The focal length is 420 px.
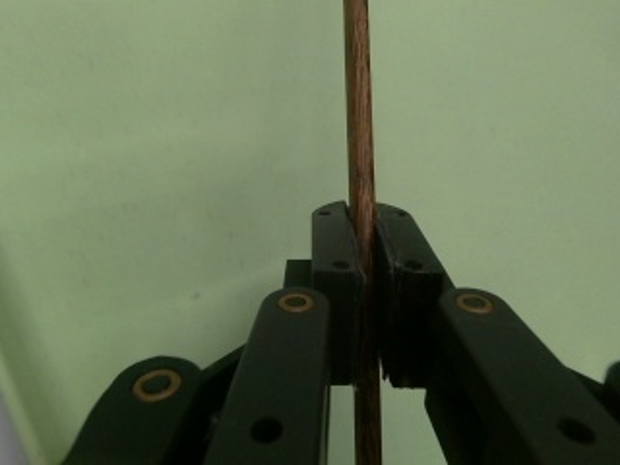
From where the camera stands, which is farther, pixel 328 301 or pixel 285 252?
pixel 285 252

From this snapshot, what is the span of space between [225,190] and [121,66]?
4.5 centimetres

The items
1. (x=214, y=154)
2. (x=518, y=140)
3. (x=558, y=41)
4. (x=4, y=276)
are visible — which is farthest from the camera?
(x=558, y=41)

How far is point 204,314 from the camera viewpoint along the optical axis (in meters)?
0.114

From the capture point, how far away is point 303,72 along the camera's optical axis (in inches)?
5.55

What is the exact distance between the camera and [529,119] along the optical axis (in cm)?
18.1

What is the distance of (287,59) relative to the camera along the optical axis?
0.139 meters

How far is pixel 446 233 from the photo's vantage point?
0.497 ft

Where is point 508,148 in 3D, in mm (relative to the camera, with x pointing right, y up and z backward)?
(82, 35, -172)

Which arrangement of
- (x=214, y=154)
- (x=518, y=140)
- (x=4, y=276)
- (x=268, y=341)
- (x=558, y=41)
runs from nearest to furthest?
(x=268, y=341) → (x=4, y=276) → (x=214, y=154) → (x=518, y=140) → (x=558, y=41)

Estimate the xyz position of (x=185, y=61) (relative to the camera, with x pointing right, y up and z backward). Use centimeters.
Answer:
(-3.7, 5.1, -12.6)

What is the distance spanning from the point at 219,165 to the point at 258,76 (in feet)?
0.109

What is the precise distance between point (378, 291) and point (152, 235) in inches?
2.48

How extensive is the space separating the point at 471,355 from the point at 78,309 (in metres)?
0.091

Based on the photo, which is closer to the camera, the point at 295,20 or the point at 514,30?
the point at 295,20

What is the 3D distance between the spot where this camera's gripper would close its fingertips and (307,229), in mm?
23

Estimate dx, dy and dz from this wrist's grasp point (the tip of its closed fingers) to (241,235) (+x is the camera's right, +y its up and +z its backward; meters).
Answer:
(-0.031, 0.001, -0.011)

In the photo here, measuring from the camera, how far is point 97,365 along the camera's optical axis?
102 millimetres

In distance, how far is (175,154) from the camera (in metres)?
0.120

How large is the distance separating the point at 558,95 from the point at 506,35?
0.122 feet

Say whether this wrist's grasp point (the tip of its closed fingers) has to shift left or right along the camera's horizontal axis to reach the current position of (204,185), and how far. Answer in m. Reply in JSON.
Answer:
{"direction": "left", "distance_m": 0.042}

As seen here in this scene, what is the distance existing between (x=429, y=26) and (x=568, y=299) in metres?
0.125

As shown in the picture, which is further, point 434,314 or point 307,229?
point 307,229

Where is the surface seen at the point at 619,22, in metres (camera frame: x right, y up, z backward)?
(0.167, 0.114, -0.224)

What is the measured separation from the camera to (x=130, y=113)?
11.7 cm

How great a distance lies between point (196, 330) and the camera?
0.113 m

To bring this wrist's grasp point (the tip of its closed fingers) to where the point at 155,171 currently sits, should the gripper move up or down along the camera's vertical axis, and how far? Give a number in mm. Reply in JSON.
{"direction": "up", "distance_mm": 19}
